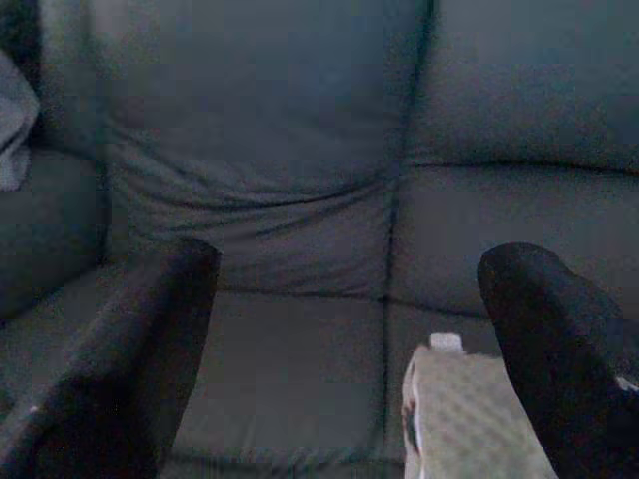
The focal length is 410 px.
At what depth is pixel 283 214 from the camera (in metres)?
0.581

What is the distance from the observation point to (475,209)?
57.6 cm

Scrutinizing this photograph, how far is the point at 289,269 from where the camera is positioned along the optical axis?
1.996 ft

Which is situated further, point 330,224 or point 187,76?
point 330,224

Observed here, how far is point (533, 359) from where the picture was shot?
0.078 m

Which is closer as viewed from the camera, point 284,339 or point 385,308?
point 284,339

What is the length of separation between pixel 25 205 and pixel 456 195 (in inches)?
23.06

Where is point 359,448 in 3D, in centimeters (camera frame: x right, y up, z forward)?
(3.8, -21.0, 40.8)

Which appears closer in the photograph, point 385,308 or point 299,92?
point 299,92

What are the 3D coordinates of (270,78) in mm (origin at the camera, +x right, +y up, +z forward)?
(-66, 203, 514)

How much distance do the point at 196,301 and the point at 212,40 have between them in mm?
500

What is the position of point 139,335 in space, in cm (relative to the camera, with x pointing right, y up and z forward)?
(-2.8, -1.5, 6.3)

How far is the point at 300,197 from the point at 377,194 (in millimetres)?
115

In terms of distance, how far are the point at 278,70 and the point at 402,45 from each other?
0.169 meters

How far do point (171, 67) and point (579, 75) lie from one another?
0.518m

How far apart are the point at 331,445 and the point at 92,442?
0.395 metres

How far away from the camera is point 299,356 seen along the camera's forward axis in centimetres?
50.2

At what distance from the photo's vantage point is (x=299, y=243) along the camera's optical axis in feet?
1.952

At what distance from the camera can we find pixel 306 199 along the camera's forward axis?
0.583 meters

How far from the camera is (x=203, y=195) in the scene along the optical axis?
57.2cm

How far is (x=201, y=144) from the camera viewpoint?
548 millimetres
